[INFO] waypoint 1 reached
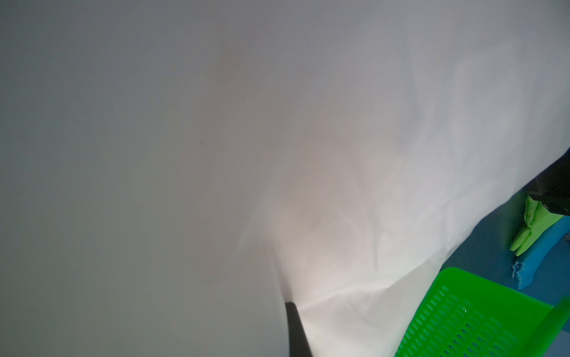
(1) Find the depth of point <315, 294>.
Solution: Around 0.119 m.
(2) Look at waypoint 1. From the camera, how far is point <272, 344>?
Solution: Around 0.119 m.
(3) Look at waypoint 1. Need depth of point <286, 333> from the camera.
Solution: Around 0.121 m.
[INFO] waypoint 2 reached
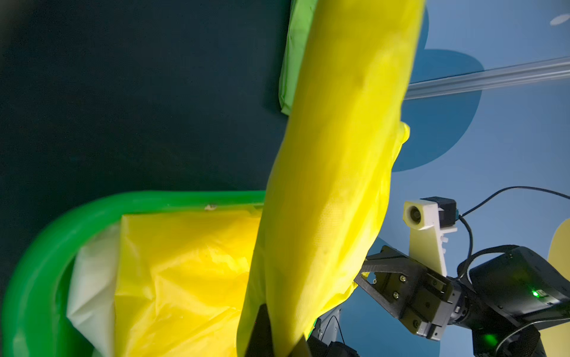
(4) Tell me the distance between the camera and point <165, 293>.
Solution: Around 0.157 m.
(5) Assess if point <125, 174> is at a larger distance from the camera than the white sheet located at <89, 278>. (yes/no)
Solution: Yes.
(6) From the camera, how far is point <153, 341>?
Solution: Around 0.146 m.
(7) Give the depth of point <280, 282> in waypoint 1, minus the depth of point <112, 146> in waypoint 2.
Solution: -0.079 m.
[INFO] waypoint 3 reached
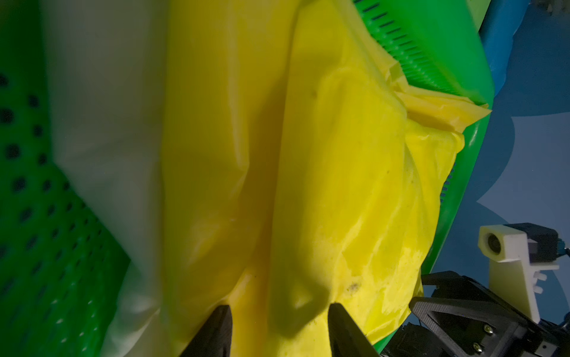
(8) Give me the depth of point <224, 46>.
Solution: Around 0.061 m.
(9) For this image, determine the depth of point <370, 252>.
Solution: Around 0.105 m.
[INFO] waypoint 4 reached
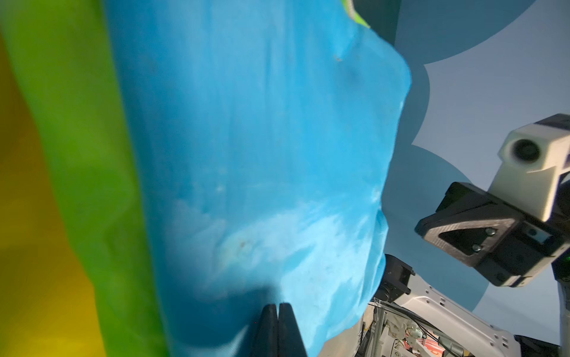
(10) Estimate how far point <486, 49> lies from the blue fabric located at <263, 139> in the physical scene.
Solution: Around 0.764 m.
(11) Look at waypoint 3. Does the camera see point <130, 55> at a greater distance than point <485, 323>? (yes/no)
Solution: No.
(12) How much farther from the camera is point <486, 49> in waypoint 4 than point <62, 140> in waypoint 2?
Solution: 0.346 m.
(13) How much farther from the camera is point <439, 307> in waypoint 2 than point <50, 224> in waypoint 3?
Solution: 0.136 m.
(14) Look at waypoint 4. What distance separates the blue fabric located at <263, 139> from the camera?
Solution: Around 0.059 m.
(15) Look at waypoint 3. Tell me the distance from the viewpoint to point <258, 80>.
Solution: Around 0.068 m.
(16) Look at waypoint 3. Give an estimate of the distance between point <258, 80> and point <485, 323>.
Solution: Around 0.287 m.
